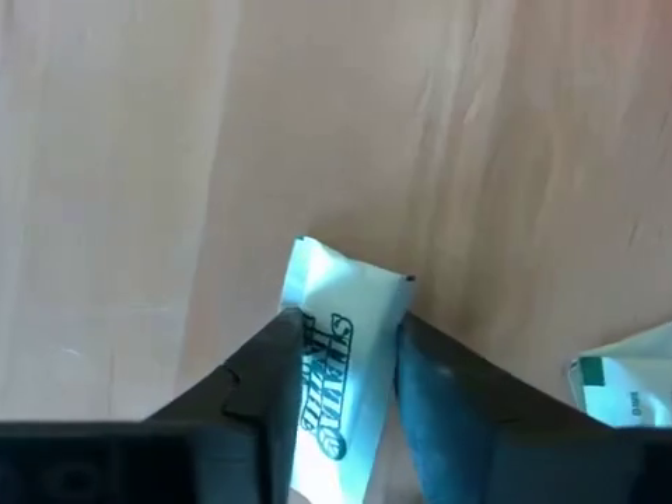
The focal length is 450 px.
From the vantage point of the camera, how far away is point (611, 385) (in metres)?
0.11

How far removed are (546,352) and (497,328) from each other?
1.3 centimetres

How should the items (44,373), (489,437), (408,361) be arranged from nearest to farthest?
(489,437), (408,361), (44,373)

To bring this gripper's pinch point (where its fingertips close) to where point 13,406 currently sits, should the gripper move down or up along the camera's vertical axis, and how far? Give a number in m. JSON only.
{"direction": "down", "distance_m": 0.020}

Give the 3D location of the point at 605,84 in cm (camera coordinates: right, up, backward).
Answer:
(6.0, 3.8, -10.5)

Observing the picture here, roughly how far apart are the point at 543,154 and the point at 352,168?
44 millimetres

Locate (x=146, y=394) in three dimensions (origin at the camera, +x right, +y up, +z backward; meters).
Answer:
(-0.048, -0.036, -0.112)

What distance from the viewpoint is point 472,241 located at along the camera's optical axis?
10.8cm

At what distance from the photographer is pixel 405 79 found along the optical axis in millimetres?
105

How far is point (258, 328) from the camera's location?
0.11m

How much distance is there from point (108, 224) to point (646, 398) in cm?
13.1

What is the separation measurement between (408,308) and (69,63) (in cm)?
10.0

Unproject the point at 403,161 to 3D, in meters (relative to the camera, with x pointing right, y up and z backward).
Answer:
(0.016, 0.021, -0.107)

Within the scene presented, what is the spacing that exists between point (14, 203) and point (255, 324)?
0.07m

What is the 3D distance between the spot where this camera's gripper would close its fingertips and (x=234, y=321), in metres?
0.03

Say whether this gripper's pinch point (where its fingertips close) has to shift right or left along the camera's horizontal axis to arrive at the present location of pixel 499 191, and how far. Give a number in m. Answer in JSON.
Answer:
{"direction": "right", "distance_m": 0.034}

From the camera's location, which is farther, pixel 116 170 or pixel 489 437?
pixel 116 170

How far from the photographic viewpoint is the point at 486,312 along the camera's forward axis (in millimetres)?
110

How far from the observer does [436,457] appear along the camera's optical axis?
79 millimetres

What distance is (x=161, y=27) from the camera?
0.341 ft

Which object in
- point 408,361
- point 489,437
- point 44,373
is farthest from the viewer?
point 44,373

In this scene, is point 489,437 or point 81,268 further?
point 81,268

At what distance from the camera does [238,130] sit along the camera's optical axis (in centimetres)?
10.6

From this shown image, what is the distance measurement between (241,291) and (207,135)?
38 millimetres

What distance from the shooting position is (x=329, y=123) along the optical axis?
0.11 meters

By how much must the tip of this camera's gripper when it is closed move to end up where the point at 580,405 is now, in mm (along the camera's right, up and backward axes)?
(54, -17, -1)
